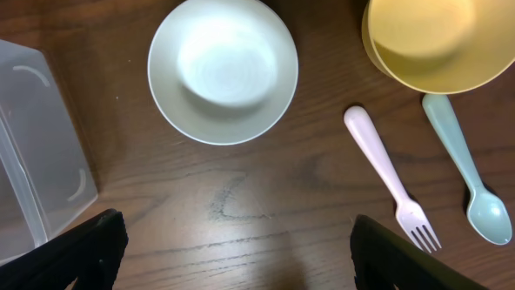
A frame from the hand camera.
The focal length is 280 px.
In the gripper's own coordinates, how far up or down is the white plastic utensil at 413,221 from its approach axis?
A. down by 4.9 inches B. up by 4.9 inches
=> A.
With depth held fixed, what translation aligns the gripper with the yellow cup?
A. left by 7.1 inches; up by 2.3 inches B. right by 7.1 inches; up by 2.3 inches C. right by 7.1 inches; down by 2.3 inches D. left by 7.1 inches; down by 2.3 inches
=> B.
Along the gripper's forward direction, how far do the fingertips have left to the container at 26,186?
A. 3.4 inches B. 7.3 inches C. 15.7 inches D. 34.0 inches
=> A.
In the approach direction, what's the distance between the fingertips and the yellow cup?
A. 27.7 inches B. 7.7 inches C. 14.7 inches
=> B.
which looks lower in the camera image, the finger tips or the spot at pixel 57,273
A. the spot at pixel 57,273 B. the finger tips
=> A.
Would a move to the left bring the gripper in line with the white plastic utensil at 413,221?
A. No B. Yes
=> A.
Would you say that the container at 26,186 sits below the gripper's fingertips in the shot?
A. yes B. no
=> B.
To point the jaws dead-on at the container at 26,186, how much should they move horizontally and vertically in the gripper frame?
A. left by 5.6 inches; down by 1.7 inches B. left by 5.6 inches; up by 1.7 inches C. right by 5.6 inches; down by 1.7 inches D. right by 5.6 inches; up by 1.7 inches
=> A.
